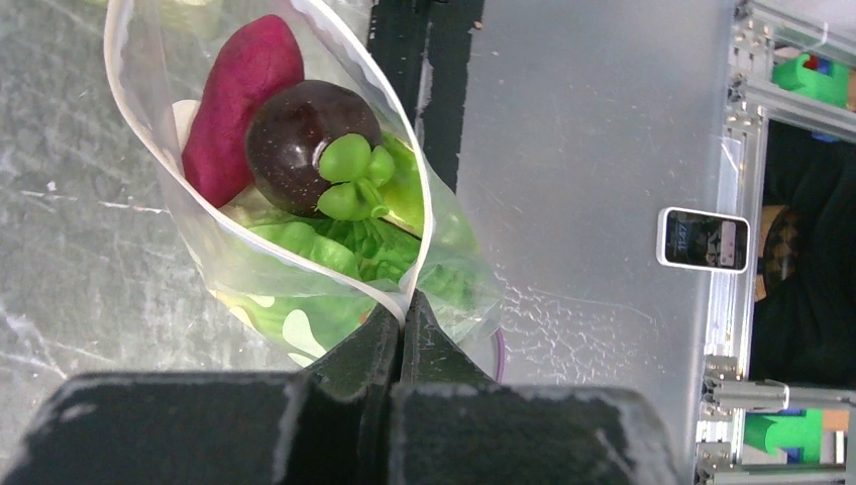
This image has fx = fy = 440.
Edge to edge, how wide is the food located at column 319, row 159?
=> 6.4 centimetres
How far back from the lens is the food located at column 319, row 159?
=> 18.4 centimetres
